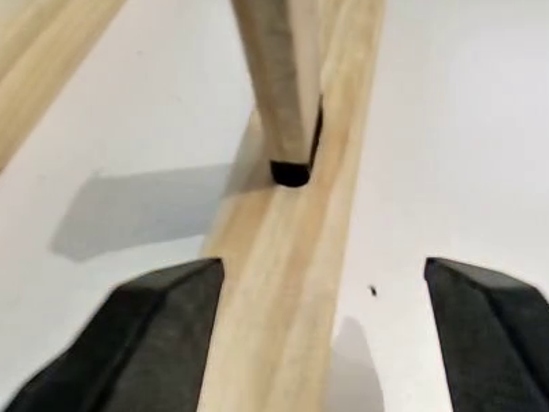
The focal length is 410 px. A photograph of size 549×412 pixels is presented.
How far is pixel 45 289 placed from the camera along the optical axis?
0.413ft

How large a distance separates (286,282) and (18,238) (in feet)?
0.282

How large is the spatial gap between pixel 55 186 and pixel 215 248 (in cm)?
6.5

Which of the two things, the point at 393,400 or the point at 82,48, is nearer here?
the point at 393,400

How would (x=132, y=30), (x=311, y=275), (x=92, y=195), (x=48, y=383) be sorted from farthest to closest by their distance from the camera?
1. (x=132, y=30)
2. (x=92, y=195)
3. (x=311, y=275)
4. (x=48, y=383)

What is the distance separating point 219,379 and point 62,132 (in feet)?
0.369

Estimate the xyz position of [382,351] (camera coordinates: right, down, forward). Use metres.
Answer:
(0.031, 0.042, 0.114)

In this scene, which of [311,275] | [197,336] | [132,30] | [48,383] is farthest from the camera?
[132,30]

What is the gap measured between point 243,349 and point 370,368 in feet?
0.124

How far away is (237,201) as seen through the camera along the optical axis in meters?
0.127

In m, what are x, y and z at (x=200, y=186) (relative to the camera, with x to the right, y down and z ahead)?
(-0.025, -0.006, 0.148)

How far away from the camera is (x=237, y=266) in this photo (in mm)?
114

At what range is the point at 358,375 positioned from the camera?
110mm

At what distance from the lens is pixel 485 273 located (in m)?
0.078

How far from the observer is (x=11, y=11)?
161 millimetres

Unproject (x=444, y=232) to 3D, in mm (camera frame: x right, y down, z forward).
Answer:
(58, 9, 137)

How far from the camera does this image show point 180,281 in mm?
79

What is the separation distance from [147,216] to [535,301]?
0.115m

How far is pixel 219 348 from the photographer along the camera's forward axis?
101 mm

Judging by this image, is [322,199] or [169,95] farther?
[169,95]

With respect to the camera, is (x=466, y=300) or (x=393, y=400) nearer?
(x=466, y=300)

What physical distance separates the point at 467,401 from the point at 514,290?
0.023 m

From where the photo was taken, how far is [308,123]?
0.115m
